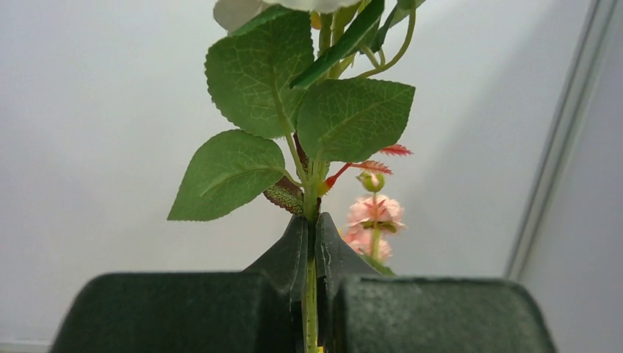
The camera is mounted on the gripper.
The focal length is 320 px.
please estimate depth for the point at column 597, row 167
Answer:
Roughly 510 mm from the viewpoint.
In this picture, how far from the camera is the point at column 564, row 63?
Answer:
It's roughly 535 mm from the lens.
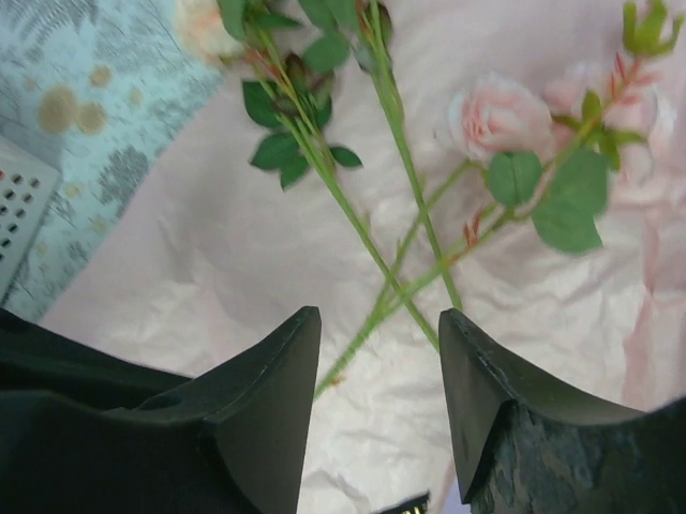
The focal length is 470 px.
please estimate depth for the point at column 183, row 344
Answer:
Roughly 366 mm from the viewpoint.
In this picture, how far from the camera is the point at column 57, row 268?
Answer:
It's roughly 438 mm from the lens.
